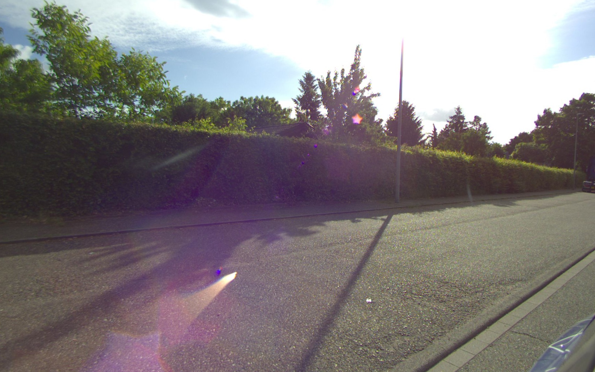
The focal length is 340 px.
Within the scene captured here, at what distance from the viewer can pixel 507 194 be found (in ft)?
69.2

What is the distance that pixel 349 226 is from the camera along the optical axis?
811cm

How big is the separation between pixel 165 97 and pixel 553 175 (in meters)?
36.9

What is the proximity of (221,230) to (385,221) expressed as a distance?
4.45 meters

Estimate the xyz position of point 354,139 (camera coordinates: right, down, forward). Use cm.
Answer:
(241, -189, 1434)

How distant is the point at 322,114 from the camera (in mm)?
16115

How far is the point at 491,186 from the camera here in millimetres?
22199

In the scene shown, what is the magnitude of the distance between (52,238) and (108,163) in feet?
11.4

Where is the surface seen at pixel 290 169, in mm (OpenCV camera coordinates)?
(-232, -537, 11221)

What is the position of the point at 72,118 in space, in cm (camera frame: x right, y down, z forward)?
(-503, -145, 740)

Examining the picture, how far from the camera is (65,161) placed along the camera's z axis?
23.3 feet

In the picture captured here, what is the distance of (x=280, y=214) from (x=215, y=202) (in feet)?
6.19

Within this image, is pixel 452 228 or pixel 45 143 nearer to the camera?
pixel 45 143

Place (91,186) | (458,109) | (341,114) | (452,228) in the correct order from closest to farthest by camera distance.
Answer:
(91,186), (452,228), (341,114), (458,109)

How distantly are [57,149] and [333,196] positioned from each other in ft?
27.6

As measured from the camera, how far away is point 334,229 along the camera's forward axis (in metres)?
7.54

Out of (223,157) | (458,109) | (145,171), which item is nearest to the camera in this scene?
(145,171)

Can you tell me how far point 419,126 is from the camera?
5693 centimetres

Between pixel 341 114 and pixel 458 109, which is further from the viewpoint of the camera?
pixel 458 109

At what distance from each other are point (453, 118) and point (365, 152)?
5130 cm

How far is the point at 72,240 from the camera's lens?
219 inches

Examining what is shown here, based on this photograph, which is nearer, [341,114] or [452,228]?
[452,228]

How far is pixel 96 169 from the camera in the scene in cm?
742
